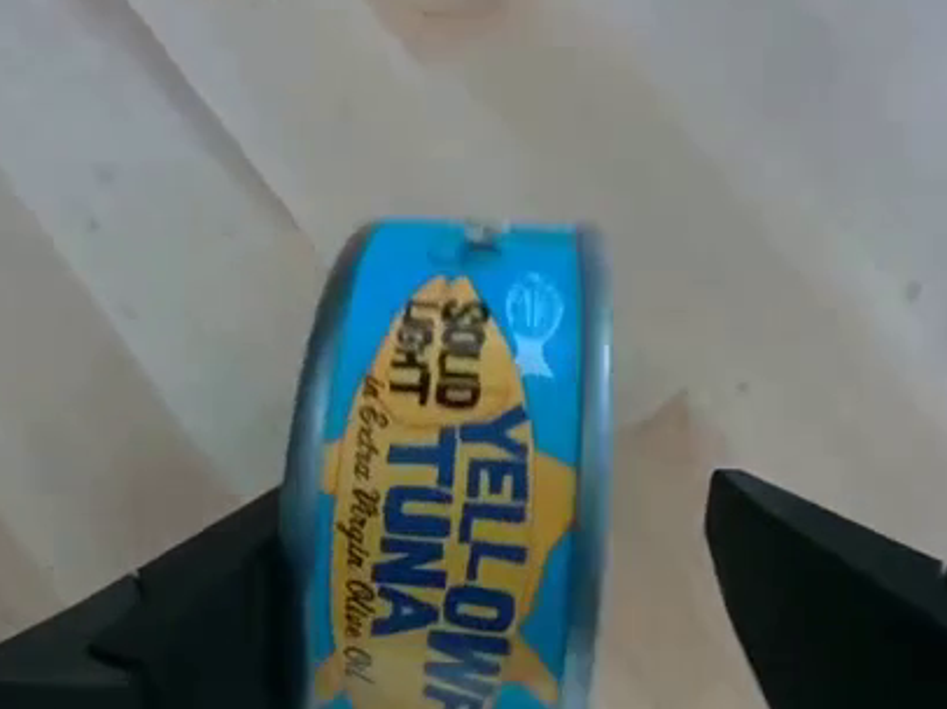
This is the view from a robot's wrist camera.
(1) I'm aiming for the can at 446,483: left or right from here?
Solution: Looks like left.
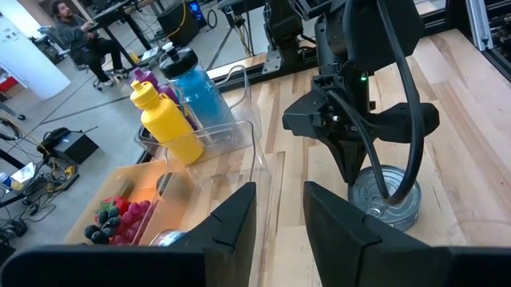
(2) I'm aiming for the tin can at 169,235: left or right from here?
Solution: Looks like left.
